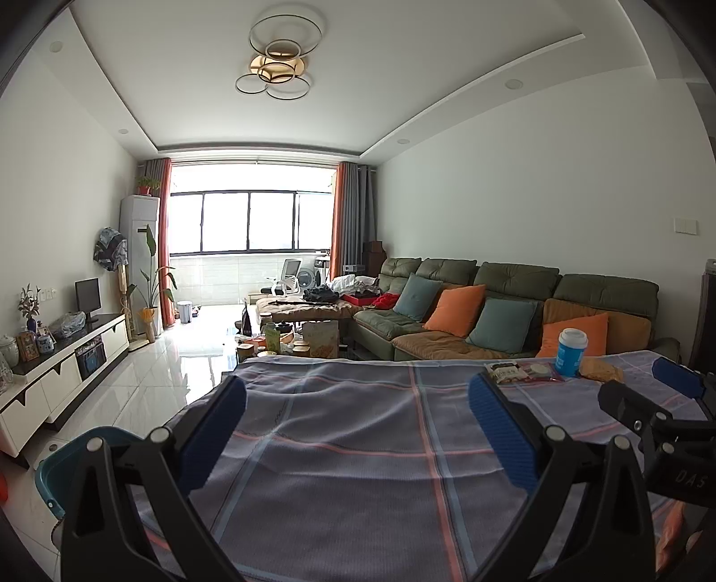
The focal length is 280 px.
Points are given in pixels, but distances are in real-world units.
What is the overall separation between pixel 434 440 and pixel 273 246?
4.97m

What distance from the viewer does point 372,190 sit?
3.92 meters

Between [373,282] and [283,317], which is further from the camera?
[373,282]

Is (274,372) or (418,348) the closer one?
(274,372)

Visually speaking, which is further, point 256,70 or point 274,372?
point 256,70

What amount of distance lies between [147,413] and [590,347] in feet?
8.06

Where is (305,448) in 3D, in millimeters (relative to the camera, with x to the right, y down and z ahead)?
(-52, 145, 234)

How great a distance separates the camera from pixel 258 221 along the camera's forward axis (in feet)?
15.34

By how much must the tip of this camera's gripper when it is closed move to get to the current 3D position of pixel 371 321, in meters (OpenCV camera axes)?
(0.092, 0.152, 2.059)

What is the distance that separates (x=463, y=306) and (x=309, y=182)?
3.83 metres

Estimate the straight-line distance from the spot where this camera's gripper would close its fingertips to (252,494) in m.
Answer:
0.15

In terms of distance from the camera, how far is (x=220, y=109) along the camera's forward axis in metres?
1.97

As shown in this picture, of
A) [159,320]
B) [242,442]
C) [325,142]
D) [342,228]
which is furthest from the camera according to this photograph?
[342,228]

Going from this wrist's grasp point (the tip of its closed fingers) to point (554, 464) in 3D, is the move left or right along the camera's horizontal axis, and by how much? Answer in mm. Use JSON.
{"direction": "right", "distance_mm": 51}

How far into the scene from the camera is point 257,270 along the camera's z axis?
467.5 centimetres

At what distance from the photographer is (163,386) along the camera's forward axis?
160.0cm

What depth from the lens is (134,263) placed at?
92.12 inches

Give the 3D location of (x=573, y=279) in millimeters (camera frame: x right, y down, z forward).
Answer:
(1286, -109, 1295)

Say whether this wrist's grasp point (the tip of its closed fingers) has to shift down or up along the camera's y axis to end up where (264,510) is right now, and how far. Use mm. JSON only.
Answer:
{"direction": "down", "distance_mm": 124}

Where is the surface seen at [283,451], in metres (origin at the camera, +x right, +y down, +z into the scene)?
(-0.072, 0.144, 0.224)

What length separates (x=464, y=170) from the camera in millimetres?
2315

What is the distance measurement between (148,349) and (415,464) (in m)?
3.06

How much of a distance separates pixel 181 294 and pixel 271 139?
2890 millimetres

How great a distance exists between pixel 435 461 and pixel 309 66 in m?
2.36

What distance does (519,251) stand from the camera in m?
1.81

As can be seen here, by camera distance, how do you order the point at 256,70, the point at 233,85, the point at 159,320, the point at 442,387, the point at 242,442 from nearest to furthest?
the point at 242,442, the point at 442,387, the point at 256,70, the point at 233,85, the point at 159,320

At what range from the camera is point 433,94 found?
189.4cm
